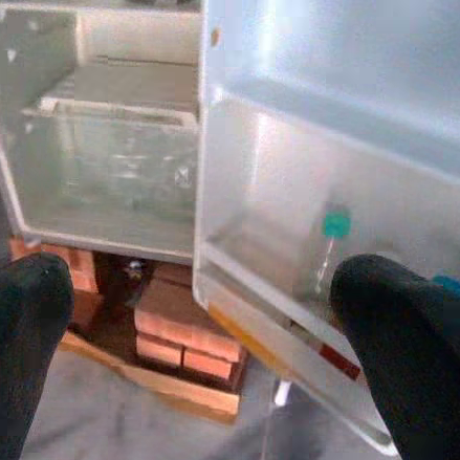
The real width of the teal cap near (336, 224) is roughly 3 cm.
